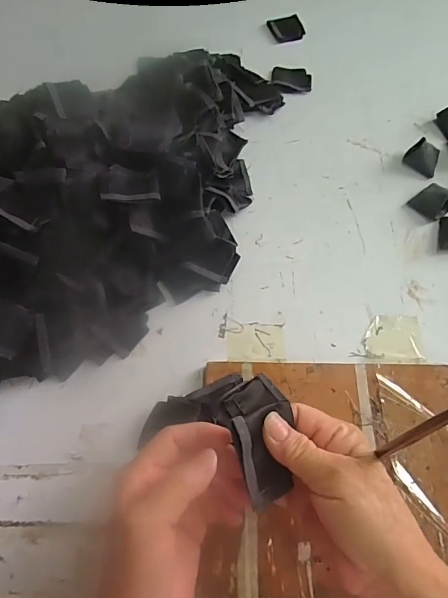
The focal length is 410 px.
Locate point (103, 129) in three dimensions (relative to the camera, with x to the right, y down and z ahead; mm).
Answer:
(-121, -170, 414)

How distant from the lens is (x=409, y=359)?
385 millimetres

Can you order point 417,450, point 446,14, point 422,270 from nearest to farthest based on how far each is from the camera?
point 417,450, point 422,270, point 446,14

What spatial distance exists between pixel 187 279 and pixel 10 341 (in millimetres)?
170

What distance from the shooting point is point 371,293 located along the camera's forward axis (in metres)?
0.419

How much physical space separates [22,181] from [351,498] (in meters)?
0.386

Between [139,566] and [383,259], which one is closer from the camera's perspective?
[139,566]

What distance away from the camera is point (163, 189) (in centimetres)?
40.5

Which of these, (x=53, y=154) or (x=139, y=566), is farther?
(x=53, y=154)

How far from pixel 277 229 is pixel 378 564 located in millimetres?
326

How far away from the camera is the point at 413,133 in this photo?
1.708ft

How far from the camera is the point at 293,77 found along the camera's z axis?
57.0 centimetres

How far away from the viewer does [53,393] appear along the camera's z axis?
1.266 feet

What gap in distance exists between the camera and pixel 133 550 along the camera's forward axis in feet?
0.677

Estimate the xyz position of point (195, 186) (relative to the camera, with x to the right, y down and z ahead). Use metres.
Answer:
(-0.028, -0.111, 0.410)

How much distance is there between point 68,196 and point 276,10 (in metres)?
0.488

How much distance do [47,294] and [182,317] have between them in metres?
0.127

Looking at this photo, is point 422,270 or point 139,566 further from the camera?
point 422,270

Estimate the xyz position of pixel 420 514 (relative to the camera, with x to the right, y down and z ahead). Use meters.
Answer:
(0.153, 0.168, 0.321)

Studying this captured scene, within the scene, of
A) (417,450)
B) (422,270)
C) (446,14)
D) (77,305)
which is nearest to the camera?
(417,450)

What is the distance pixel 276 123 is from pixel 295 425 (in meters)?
0.409

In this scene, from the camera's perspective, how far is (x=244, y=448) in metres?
0.241

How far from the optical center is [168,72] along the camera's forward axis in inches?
18.40
